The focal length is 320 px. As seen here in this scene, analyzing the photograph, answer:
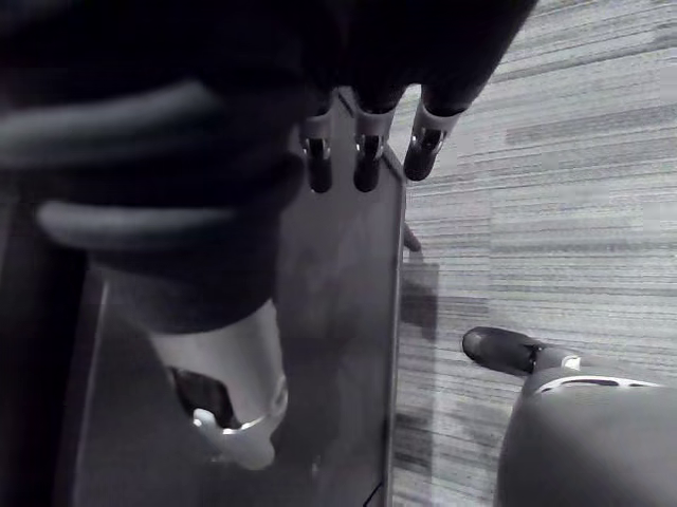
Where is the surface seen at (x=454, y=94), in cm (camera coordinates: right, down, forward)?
(3.4, -4.6, 8.7)

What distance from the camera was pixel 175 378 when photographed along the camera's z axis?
82 millimetres

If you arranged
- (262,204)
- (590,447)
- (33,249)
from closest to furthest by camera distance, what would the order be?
(262,204), (33,249), (590,447)

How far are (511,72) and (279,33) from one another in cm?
82.8

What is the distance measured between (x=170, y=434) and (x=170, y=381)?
1.9 cm

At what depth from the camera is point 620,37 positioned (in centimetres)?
58.1

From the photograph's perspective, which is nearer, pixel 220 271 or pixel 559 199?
pixel 220 271

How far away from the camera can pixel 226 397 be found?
0.087 metres

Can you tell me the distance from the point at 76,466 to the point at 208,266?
3.46 inches

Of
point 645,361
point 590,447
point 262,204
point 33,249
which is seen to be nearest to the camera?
point 262,204

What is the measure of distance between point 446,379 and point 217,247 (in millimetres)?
648

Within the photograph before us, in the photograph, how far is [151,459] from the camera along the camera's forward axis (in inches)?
4.57

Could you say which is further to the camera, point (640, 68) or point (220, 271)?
point (640, 68)

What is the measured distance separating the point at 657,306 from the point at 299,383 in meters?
0.597

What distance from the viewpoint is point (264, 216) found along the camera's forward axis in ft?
0.214

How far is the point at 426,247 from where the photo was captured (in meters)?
0.687

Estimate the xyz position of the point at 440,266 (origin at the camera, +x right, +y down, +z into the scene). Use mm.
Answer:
(231, 3, 664)

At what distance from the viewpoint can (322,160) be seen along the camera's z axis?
0.162 meters

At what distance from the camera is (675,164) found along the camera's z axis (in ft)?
1.666

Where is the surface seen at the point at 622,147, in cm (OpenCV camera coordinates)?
(50.7, -20.4, 55.0)

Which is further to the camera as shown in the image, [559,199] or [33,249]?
[559,199]

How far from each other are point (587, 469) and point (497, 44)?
19.0cm

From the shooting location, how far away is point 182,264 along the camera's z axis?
0.199 ft
